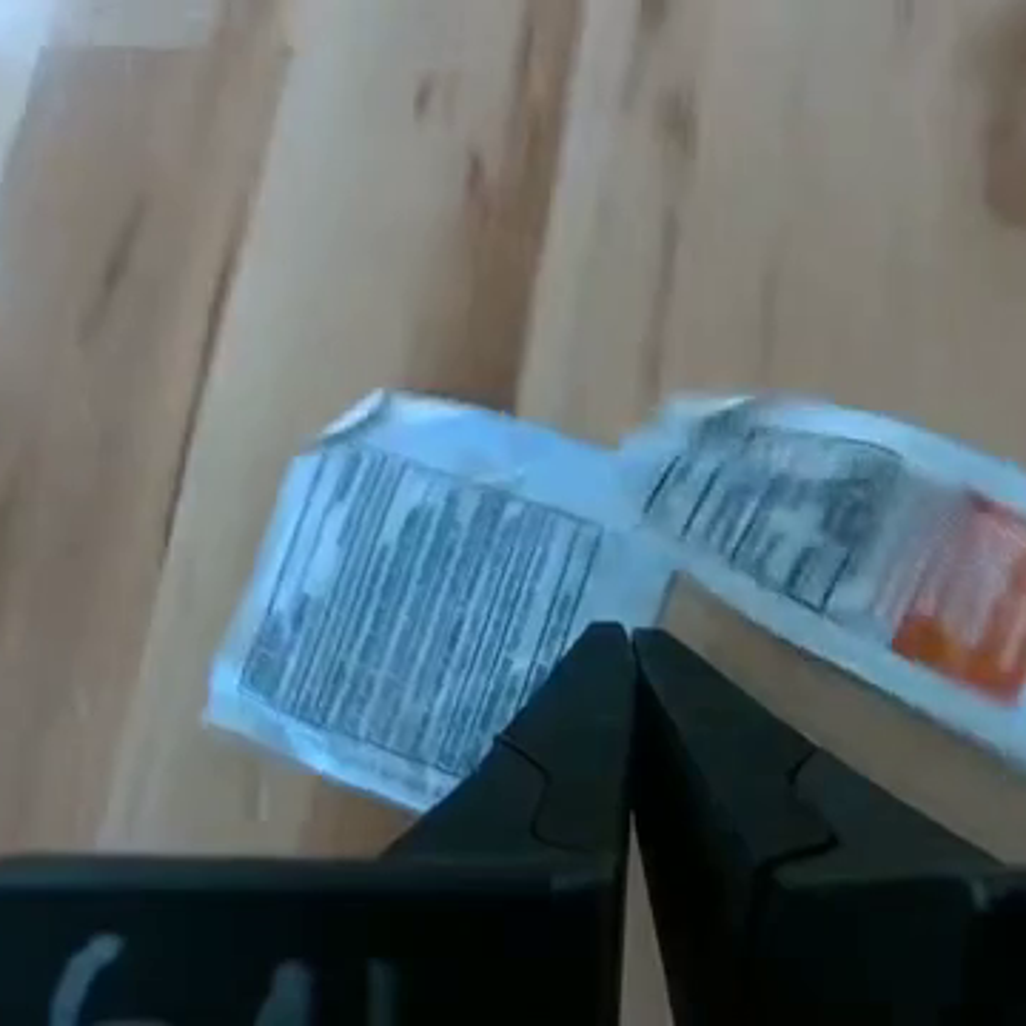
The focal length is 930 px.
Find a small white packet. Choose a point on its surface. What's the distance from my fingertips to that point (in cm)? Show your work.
Where the fingertips would meet: pixel (641, 683), depth: about 11.0 cm
Small white packet: pixel (933, 568), depth: about 10.7 cm
Ahead = object depth - fingertip depth = 10.7 - 11.0 = -0.3 cm
Right of the fingertips: about 3.4 cm
Down from the fingertips: about -1.4 cm
Total distance = sqrt(ahead^2 + right^2 + down^2) = sqrt((-0.3)^2 + 3.4^2 + (-1.4)^2) = 3.7 cm
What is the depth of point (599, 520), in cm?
11.5
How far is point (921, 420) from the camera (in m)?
0.112
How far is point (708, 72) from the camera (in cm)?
12.8
